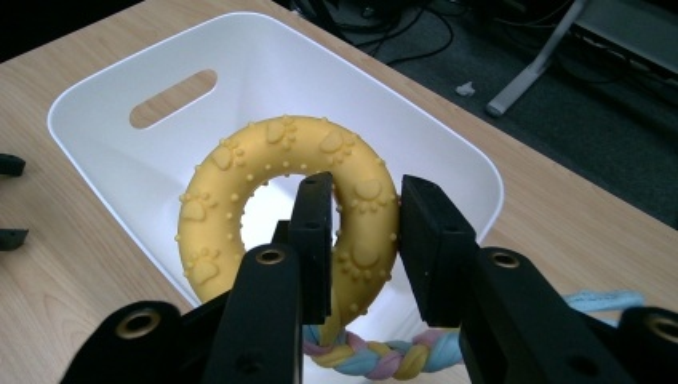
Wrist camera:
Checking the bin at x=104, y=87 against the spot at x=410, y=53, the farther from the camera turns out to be the spot at x=410, y=53.
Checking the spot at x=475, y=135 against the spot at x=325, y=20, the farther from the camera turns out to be the spot at x=325, y=20.
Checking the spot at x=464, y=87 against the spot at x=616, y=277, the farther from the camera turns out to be the spot at x=464, y=87.
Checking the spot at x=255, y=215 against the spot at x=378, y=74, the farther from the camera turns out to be the spot at x=378, y=74.
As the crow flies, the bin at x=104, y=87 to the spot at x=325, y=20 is 127.5 centimetres.
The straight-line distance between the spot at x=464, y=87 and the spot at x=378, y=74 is 104.8 centimetres.
